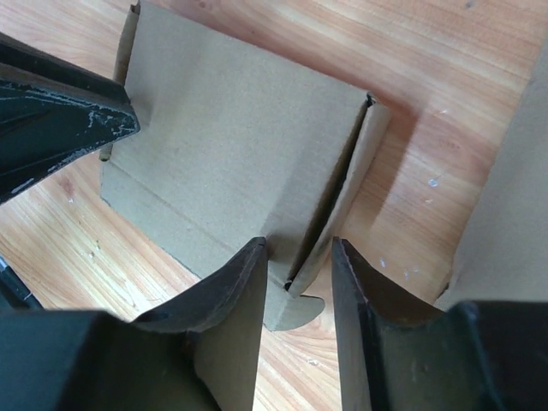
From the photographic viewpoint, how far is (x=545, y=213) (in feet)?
0.396

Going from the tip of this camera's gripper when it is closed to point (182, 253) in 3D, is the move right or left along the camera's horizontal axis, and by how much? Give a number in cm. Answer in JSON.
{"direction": "left", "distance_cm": 4.7}

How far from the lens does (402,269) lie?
15.1 cm

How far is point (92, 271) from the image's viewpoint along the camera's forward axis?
10.68 inches

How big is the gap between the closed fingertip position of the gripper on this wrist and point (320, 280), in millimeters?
35

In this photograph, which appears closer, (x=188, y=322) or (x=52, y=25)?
(x=188, y=322)

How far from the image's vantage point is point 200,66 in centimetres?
16.2

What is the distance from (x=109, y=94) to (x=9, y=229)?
0.227 metres

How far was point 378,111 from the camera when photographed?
0.129m

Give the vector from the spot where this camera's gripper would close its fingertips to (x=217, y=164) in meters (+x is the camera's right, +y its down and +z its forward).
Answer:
(-0.028, -0.035, 0.011)

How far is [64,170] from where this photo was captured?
10.74 inches

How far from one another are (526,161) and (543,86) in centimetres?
2.5

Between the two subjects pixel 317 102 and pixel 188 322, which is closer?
pixel 188 322

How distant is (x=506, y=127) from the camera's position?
125mm

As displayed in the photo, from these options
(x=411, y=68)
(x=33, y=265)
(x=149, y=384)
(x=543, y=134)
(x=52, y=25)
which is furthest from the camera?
(x=33, y=265)

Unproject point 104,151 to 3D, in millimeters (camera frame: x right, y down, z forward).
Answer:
(-87, -28, 195)

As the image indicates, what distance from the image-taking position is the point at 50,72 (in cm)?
15.5

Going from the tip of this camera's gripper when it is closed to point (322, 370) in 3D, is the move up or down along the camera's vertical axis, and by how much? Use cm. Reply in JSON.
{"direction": "down", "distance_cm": 6.4}

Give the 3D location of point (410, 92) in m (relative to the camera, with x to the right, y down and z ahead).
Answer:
(0.054, -0.044, 0.140)

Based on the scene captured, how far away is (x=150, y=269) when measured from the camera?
0.237m

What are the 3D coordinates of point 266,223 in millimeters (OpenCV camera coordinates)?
(-3, 7, 150)

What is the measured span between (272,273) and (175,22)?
121mm

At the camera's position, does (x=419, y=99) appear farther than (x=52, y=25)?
No

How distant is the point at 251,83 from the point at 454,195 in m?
0.091

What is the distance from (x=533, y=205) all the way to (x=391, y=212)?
51 mm

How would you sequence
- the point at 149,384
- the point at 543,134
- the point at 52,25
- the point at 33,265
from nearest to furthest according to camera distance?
1. the point at 149,384
2. the point at 543,134
3. the point at 52,25
4. the point at 33,265

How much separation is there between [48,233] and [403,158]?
276 millimetres
